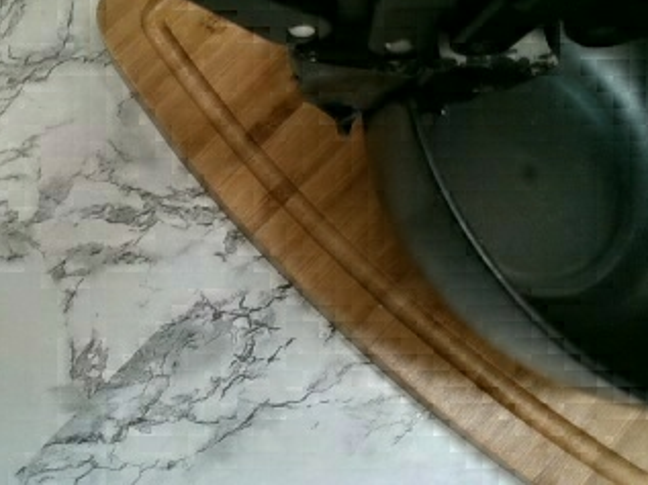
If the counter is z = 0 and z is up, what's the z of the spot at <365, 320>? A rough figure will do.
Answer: 17mm.
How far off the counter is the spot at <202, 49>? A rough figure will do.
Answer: 19mm.
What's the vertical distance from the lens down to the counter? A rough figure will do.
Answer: 248mm.
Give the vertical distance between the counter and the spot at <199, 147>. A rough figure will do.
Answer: 19mm.
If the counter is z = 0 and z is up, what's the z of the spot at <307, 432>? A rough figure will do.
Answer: 0mm.
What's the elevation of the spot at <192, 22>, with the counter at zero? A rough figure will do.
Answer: 19mm.
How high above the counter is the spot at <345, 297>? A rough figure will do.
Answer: 18mm.
